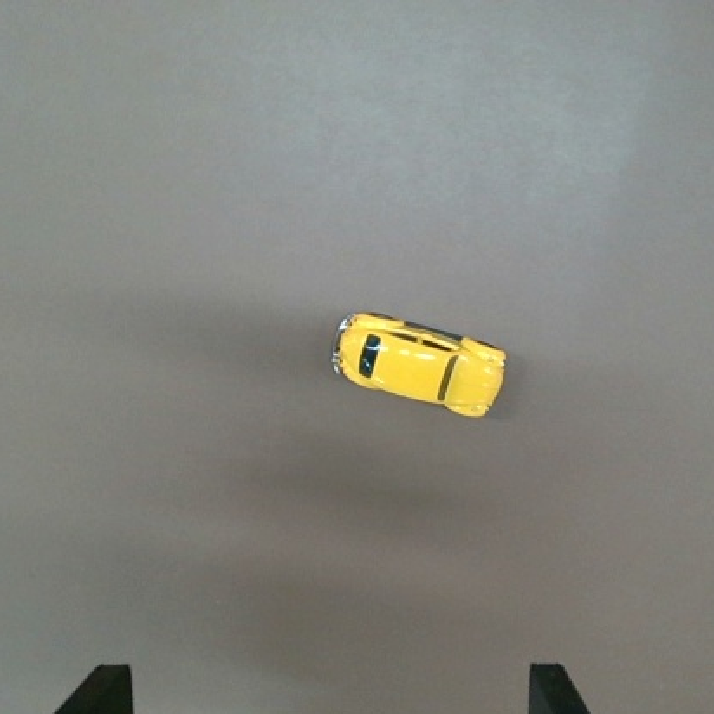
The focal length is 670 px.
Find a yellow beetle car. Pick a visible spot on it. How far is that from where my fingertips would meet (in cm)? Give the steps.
Where the fingertips would meet: at (334, 677), depth ≈ 16.4 cm
Yellow beetle car: at (389, 354), depth ≈ 40.9 cm
Ahead = object depth - fingertip depth = 40.9 - 16.4 = 24.5 cm
Right of the fingertips ≈ 1.8 cm
Down from the fingertips ≈ -10.4 cm
Total distance = √(ahead² + right² + down²) = √(24.5² + 1.8² + (-10.4)²) = 26.7 cm
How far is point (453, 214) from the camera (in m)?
0.417
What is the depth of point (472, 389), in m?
0.419
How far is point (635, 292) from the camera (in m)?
0.425
